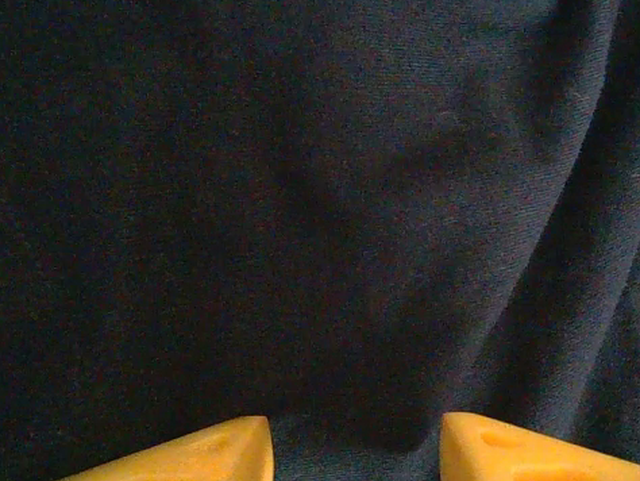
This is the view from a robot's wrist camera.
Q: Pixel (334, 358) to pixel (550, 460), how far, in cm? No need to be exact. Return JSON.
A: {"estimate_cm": 4}
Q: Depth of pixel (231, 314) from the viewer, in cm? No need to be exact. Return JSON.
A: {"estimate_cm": 9}
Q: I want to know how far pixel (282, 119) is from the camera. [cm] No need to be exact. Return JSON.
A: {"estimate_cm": 9}
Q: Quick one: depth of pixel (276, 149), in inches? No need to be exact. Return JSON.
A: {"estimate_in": 4}
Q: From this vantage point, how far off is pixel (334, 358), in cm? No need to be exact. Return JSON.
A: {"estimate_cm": 9}
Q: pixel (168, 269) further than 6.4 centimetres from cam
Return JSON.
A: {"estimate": true}
